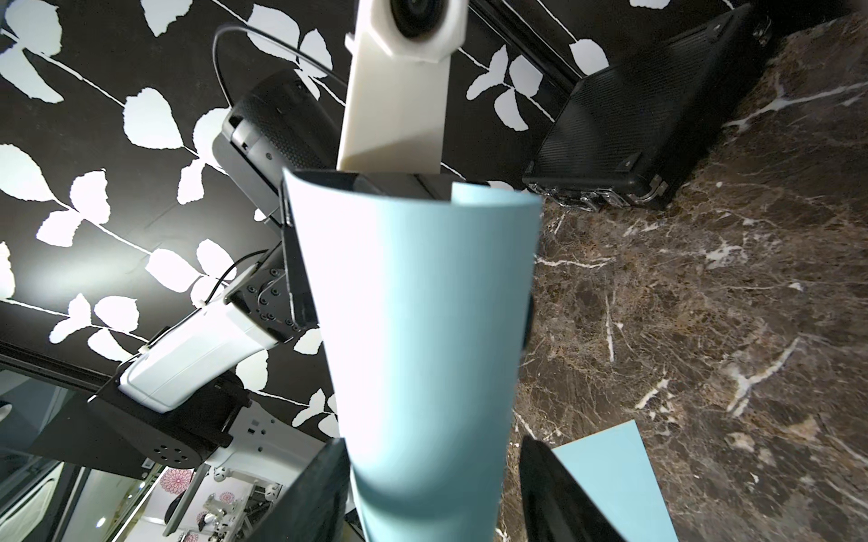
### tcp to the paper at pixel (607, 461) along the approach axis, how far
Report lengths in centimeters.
Approximately 13.4 cm.

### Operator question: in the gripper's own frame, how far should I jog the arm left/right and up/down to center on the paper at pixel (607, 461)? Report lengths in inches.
6.9 in to the right, then 7.9 in down.

